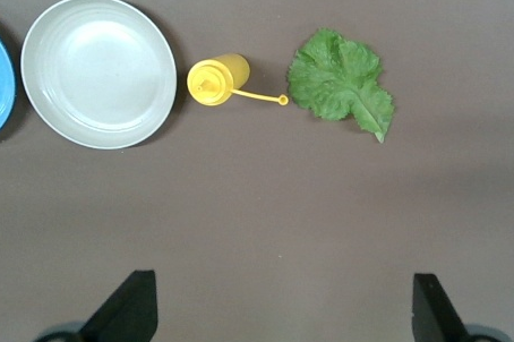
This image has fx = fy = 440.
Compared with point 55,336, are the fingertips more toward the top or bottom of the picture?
top
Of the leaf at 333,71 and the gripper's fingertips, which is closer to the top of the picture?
the leaf at 333,71
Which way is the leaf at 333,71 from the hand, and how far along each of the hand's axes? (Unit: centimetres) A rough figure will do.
right 4; up 8; forward 43
